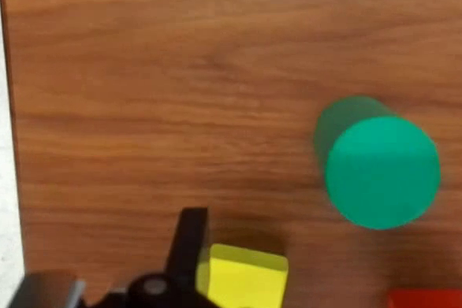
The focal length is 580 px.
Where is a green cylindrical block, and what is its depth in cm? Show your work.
Location: (377, 154)
Endpoints: (324, 177), (434, 142)
Apparent span = √((434 - 324)² + (177 - 142)²) = 115 px
True span ≈ 3.0 cm
Depth = focal length × true span / apparent span = 580 × 3.0 / 115 = 15.1 cm
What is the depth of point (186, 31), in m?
0.204
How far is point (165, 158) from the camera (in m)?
0.214
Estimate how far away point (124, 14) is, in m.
0.204
